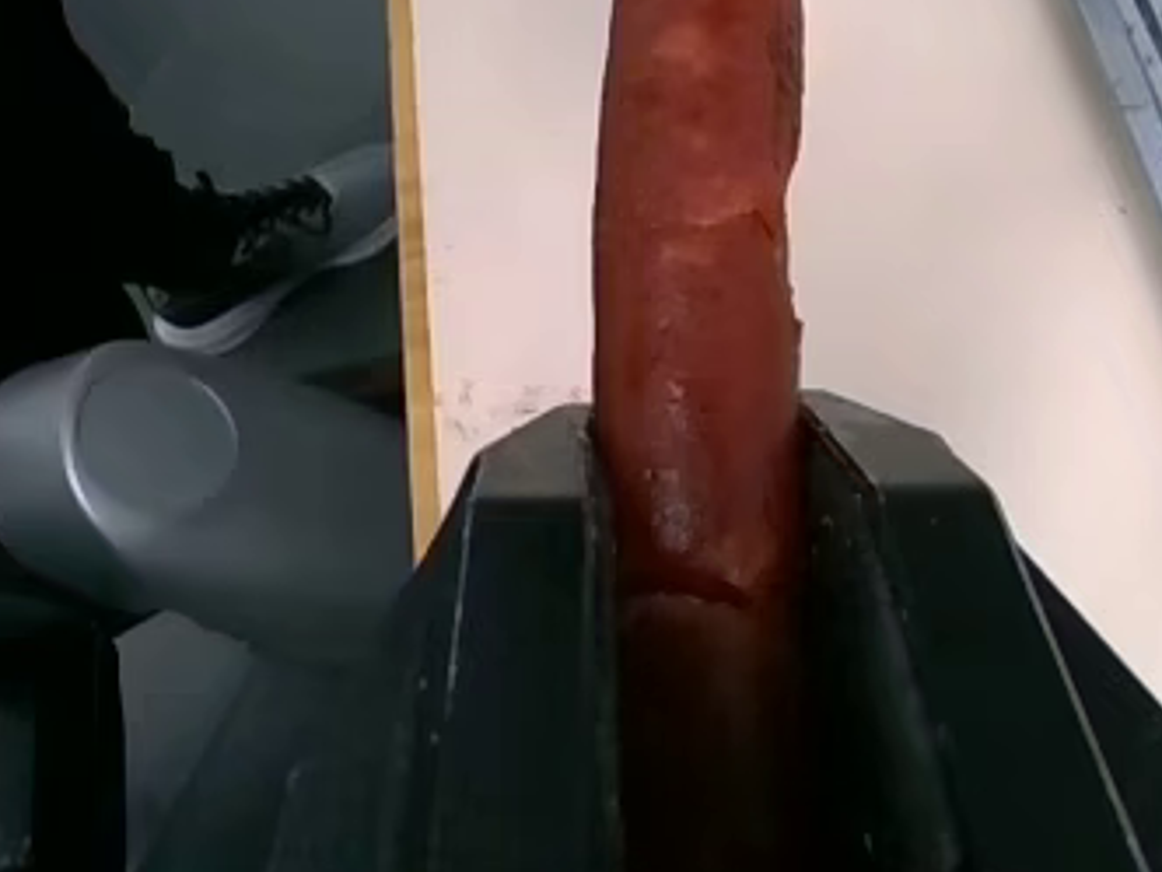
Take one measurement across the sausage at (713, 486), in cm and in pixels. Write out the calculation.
True size ≈ 1.1 cm
Opposite edges: (609, 491), (798, 482)
Size in pixels = √((798 - 609)² + (491 - 482)²) = 189 px
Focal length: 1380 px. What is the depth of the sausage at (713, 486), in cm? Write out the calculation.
Depth = focal length · true size / size in pixels = 1380 · 1.1 / 189 = 8.0 cm
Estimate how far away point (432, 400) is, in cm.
29.0
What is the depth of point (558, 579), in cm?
6.8
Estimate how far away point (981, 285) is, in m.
0.279
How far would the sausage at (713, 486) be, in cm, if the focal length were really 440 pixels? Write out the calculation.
Depth = focal length · true size / size in pixels = 440 · 1.1 / 189 = 2.6 cm
